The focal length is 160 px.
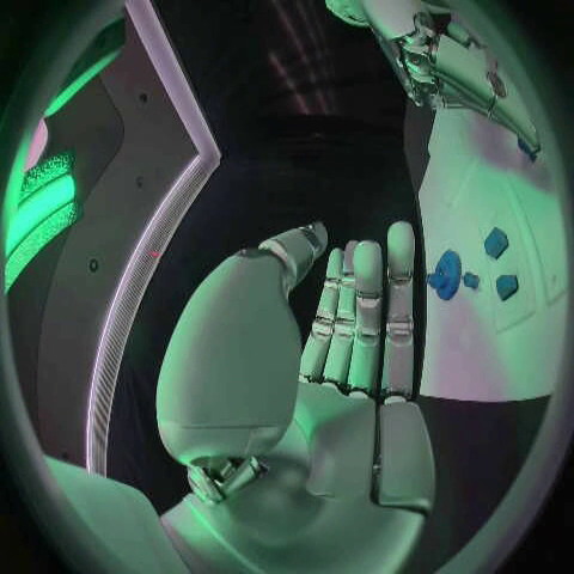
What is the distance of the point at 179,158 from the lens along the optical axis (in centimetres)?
120.8

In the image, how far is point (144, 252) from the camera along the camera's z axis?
104.7cm

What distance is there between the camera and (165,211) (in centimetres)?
117.3

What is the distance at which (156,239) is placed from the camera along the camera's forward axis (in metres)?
1.13

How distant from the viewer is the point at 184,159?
1248 mm

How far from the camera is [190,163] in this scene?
4.272 ft

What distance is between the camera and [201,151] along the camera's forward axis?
1362 mm
